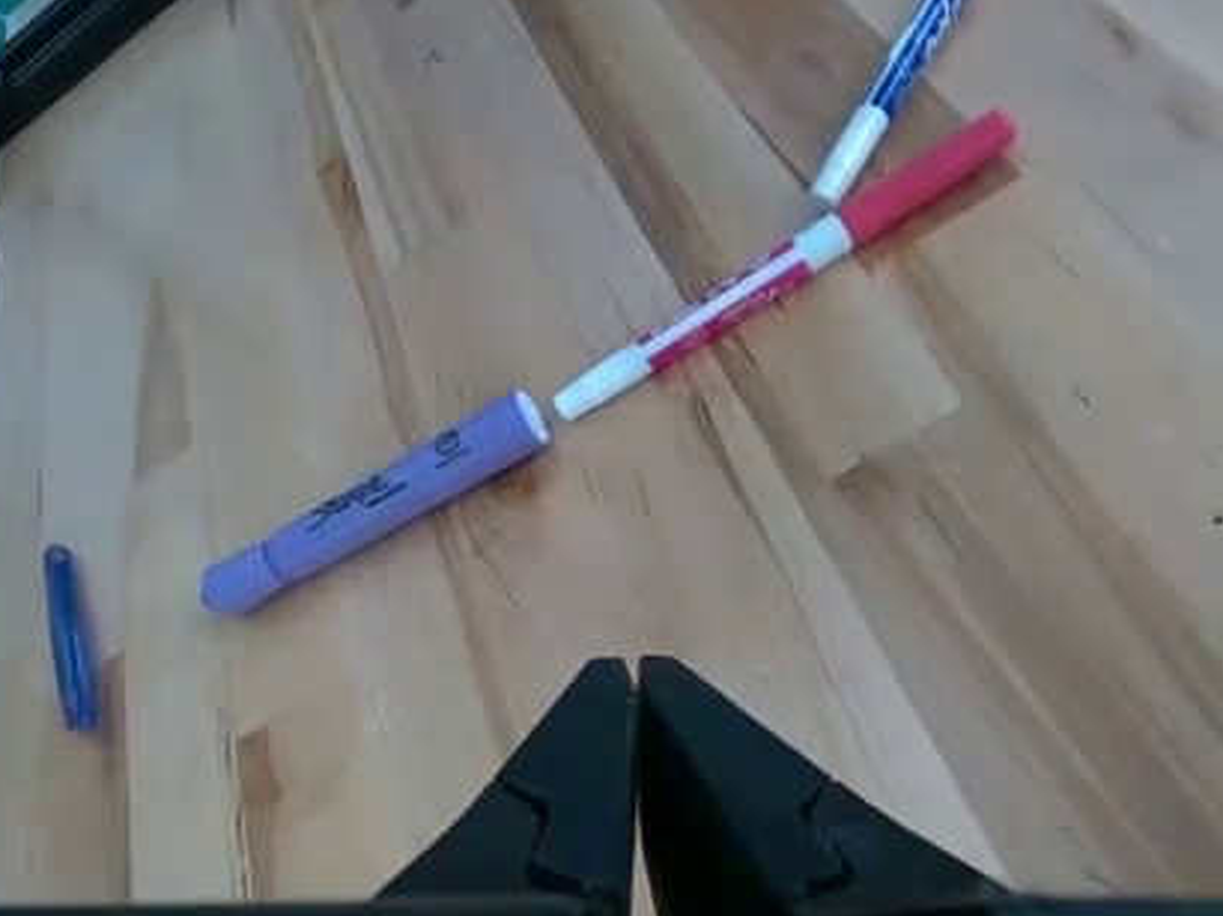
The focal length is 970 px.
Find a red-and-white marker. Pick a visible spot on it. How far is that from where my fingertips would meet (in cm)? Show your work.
Where the fingertips would meet: at (638, 692), depth ≈ 10.9 cm
Red-and-white marker: at (979, 141), depth ≈ 24.2 cm
Ahead = object depth - fingertip depth = 24.2 - 10.9 = 13.3 cm
Right of the fingertips ≈ 9.9 cm
Down from the fingertips ≈ -11.6 cm
Total distance = √(ahead² + right² + down²) = √(13.3² + 9.9² + (-11.6)²) = 20.2 cm
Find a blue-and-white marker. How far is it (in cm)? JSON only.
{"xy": [911, 52], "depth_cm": 26.7}
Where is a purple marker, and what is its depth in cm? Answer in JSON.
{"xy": [502, 434], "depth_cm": 27.0}
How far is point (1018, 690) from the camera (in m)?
0.192
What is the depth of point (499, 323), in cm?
31.1
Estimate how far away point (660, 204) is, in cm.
29.9
